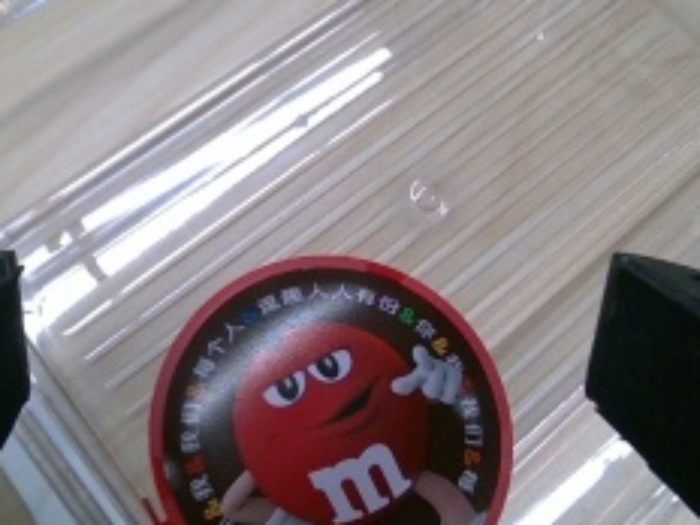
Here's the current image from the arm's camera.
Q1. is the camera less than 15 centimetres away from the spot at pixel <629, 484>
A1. no

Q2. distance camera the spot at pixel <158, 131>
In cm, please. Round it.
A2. 21 centimetres

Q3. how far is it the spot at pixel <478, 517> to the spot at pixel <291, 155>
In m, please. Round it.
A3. 0.14 metres

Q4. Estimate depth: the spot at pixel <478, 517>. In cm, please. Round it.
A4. 11 centimetres

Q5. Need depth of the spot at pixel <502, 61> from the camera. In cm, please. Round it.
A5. 24 centimetres

